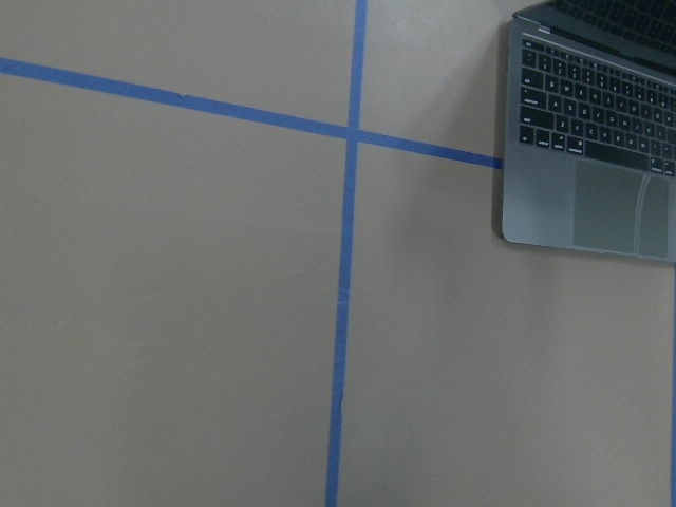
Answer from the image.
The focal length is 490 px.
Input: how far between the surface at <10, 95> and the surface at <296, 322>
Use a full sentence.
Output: A string stretched from the surface at <10, 95> to the surface at <296, 322> would measure 9.5 inches.
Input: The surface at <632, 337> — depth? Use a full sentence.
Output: In this image, the depth of the surface at <632, 337> is roughly 19.9 inches.
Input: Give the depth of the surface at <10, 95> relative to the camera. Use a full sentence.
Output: The z-distance from the camera to the surface at <10, 95> is 12.2 inches.
